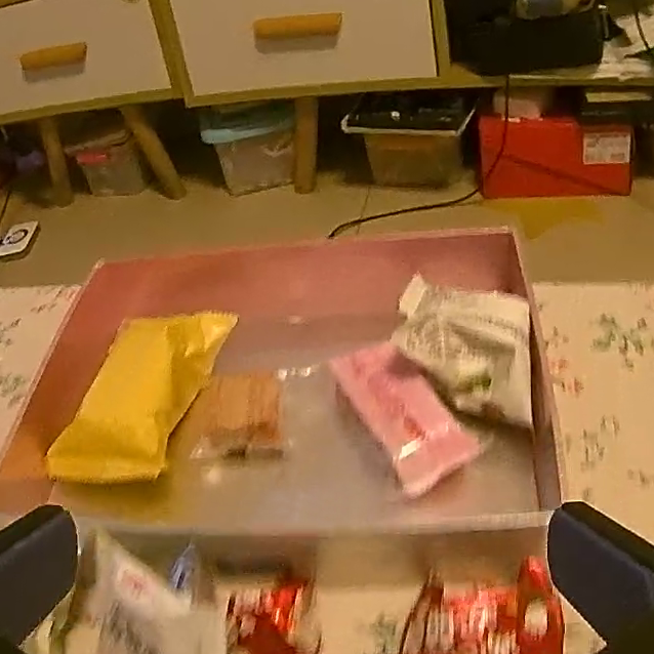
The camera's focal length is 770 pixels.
<question>Which has fewer pixel columns between it and the image's right edge: the yellow snack packet at (x=161, y=361) or the pink packet at (x=389, y=394)?
A) the yellow snack packet
B) the pink packet</question>
<answer>B</answer>
<question>If the pink packet at (x=389, y=394) were pushed straight toward the yellow snack packet at (x=161, y=361), which way would it move from the camera's view, left or right?
A) right
B) left</question>
<answer>B</answer>
